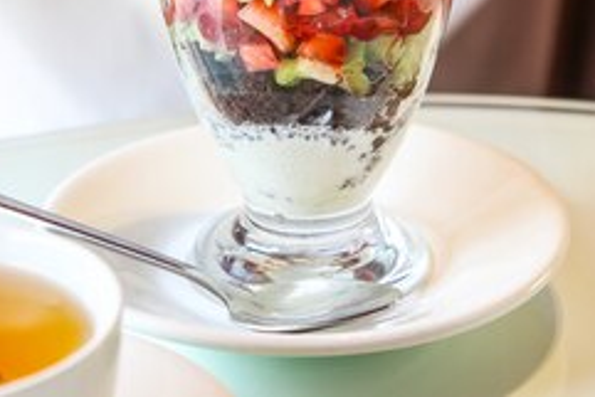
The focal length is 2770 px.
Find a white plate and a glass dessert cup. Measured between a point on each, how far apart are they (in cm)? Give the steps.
White plate: pixel (418, 191), depth ≈ 84.0 cm
Glass dessert cup: pixel (304, 55), depth ≈ 76.0 cm
Difference across the image ≈ 5.7 cm
Depth difference = 84.0 − 76.0 = 8.0 cm
Distance = √(difference across the image² + depth difference²) = √(5.7² + 8.0²) = 9.8 cm
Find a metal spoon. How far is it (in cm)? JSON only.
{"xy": [233, 299], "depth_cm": 76.4}
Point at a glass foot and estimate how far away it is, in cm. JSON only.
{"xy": [314, 255], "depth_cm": 79.9}
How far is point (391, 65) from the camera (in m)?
0.775
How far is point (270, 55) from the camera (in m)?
0.762
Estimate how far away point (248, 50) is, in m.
0.765
